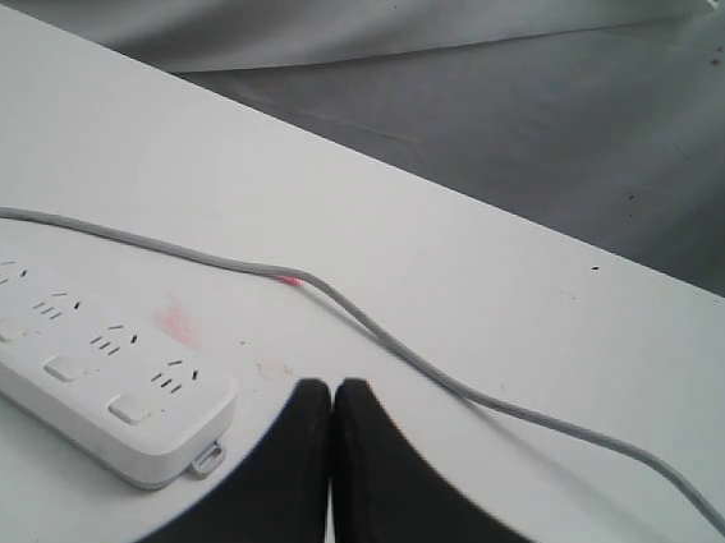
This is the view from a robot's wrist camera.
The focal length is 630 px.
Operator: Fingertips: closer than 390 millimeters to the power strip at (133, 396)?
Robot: Yes.
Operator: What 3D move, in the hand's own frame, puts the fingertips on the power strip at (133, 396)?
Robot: Left: 91 millimeters, down: 86 millimeters, forward: 167 millimeters.
